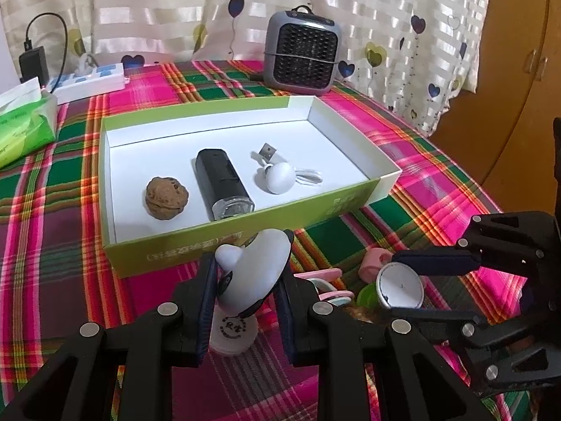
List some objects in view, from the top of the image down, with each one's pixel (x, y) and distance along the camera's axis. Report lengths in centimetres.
- gray portable heater: [301, 48], 34.2 cm
- white power strip: [108, 78], 32.6 cm
- green cardboard box: [136, 147], 23.5 cm
- white USB light: [280, 176], 20.0 cm
- pink scissors: [321, 279], 14.3 cm
- white round lid: [397, 284], 12.0 cm
- white round lid: [229, 336], 11.1 cm

